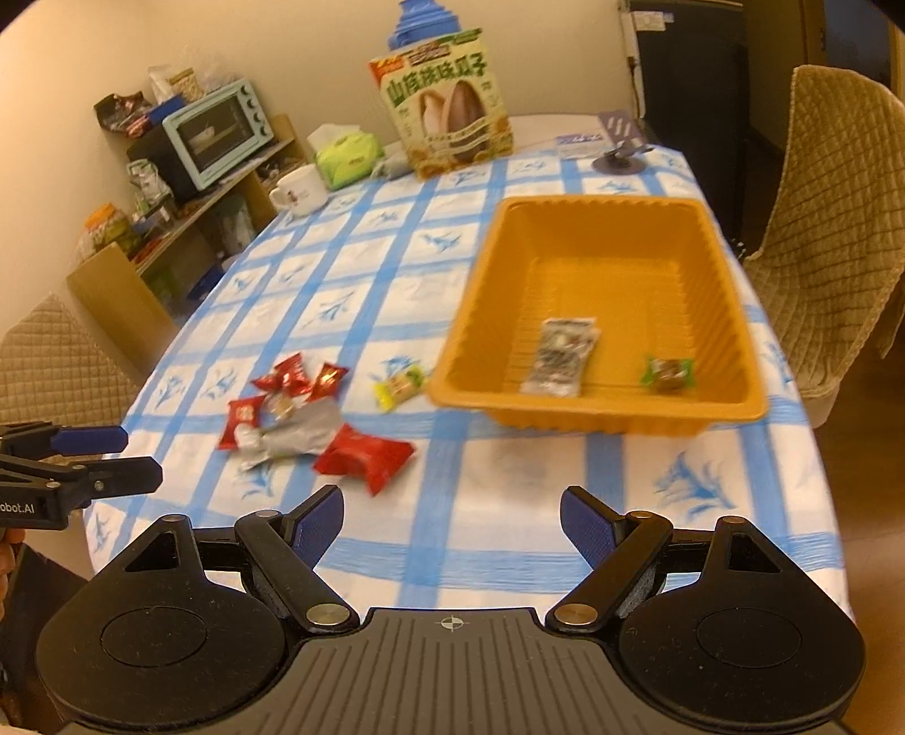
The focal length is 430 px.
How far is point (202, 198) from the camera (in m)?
1.068
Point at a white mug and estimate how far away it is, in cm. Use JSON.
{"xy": [300, 192], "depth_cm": 70.7}
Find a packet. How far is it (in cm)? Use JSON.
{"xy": [567, 340], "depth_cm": 32.6}
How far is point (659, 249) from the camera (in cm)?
38.6
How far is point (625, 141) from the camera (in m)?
0.512
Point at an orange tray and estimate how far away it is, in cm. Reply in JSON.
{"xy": [636, 264], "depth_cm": 40.1}
